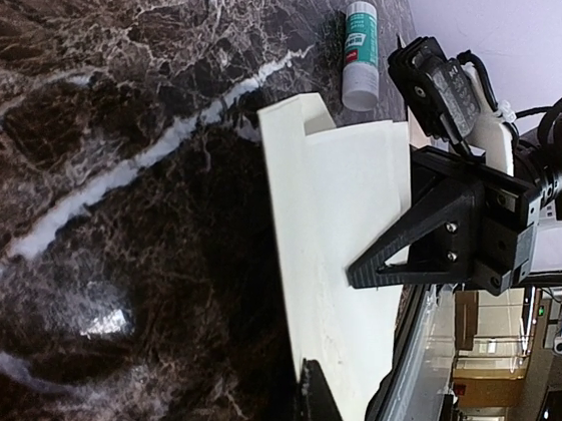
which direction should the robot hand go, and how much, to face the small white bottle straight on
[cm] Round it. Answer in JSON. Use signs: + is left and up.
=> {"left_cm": -4, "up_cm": 7}
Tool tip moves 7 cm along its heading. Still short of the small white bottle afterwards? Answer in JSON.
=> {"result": true}
